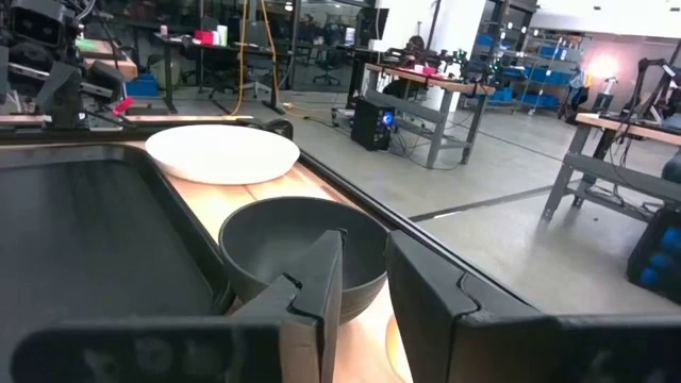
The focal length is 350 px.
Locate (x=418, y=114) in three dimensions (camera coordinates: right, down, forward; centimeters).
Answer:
(76.5, -72.1, 328.9)

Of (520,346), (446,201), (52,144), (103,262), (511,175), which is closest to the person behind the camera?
(520,346)

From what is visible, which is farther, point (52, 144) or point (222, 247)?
point (52, 144)

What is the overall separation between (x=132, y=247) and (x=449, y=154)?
11.767 ft

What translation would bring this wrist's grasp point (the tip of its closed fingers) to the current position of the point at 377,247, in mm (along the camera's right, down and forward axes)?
(26, 35, 220)

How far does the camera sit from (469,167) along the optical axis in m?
3.408

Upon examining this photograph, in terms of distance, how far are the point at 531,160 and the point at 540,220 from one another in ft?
5.532

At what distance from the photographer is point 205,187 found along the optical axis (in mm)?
509

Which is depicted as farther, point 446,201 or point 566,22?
point 566,22

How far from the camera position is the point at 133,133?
0.636 meters

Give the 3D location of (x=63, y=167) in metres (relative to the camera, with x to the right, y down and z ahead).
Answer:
(-0.397, -0.033, 0.496)

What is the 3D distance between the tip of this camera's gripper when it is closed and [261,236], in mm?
245

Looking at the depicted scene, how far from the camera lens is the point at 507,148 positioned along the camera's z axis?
428.9 cm

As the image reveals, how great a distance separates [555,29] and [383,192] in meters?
4.480

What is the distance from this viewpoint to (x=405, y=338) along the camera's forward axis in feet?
0.282

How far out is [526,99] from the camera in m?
5.613

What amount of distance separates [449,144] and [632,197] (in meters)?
1.486

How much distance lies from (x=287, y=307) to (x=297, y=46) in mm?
5181

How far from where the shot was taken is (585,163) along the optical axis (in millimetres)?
2298

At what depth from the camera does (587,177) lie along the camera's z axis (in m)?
2.605

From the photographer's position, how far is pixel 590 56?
5066 millimetres

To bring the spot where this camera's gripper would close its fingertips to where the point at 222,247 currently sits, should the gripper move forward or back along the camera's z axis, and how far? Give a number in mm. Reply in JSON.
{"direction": "forward", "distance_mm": 154}

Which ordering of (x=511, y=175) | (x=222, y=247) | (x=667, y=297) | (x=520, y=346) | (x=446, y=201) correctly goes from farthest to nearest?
(x=511, y=175) > (x=446, y=201) > (x=667, y=297) > (x=222, y=247) > (x=520, y=346)

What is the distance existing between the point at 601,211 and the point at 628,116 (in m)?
0.912

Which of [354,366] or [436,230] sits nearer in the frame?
[354,366]

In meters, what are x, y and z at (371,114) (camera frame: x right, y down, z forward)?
(0.333, -0.749, 3.424)

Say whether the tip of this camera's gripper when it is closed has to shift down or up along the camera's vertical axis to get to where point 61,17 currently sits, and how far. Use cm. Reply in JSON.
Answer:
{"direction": "up", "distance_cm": 23.2}
